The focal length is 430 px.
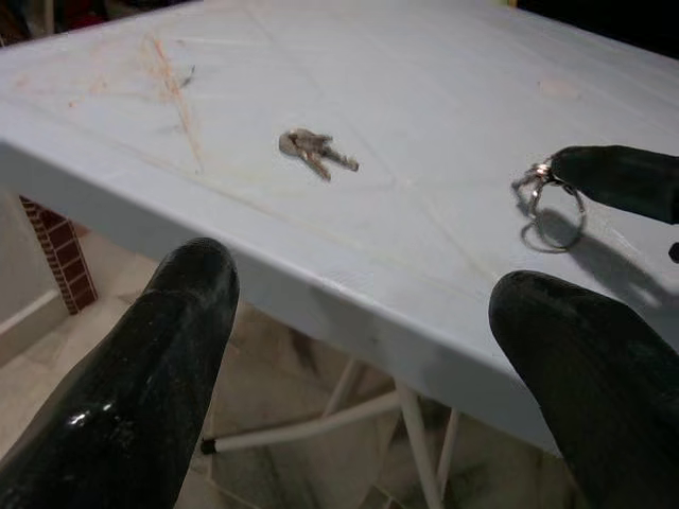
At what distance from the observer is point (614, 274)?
23.1 cm

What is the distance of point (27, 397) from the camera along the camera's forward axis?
824mm

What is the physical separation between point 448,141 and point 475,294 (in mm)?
149

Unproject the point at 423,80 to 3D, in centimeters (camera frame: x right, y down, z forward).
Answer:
(7.5, -15.9, 40.1)

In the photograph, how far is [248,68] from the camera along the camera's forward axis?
34.7 cm

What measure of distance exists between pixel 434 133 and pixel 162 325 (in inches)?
11.35

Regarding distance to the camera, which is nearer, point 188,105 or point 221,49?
point 188,105

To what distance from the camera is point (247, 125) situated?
0.916 ft

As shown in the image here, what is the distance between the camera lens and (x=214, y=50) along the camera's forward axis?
363 mm

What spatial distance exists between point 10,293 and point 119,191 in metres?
0.815

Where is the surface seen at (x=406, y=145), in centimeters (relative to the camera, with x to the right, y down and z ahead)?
(4.4, -7.2, 29.7)

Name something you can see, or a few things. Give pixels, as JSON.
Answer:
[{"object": "thin metal ring", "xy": [551, 208]}]

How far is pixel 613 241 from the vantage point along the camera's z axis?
0.253 m

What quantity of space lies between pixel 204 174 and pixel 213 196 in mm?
21

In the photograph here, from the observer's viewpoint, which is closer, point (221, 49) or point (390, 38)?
point (221, 49)

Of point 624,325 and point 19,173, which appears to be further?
point 19,173

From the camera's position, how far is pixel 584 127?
0.388m

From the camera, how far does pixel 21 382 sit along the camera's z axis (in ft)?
2.756
